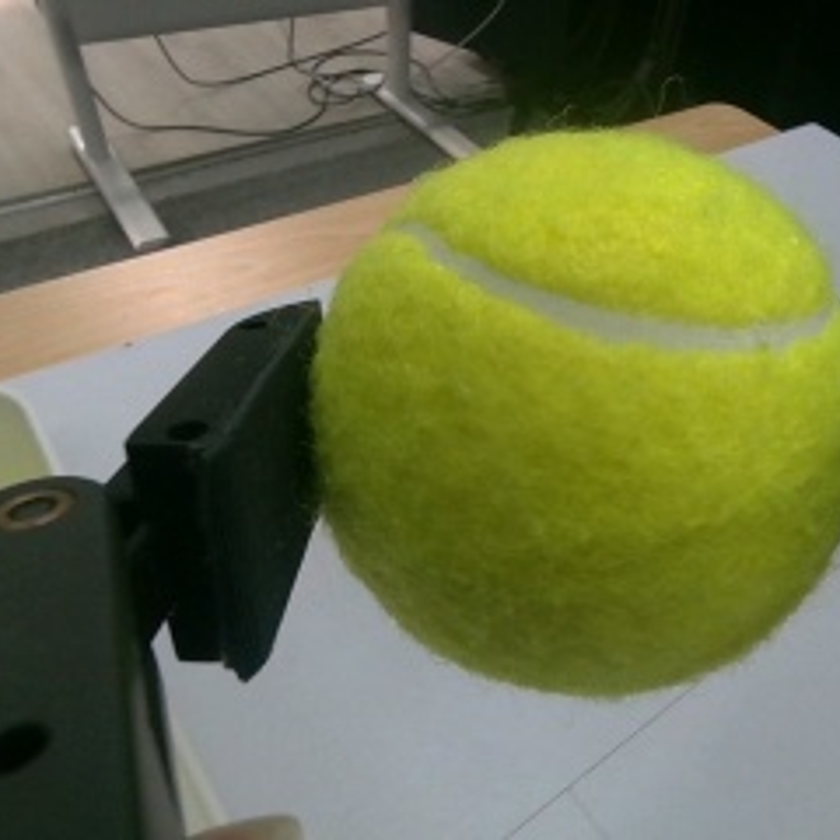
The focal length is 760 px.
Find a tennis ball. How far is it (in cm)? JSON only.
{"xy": [593, 372], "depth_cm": 7.5}
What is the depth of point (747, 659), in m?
0.309
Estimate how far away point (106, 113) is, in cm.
190.4
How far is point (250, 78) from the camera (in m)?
2.145
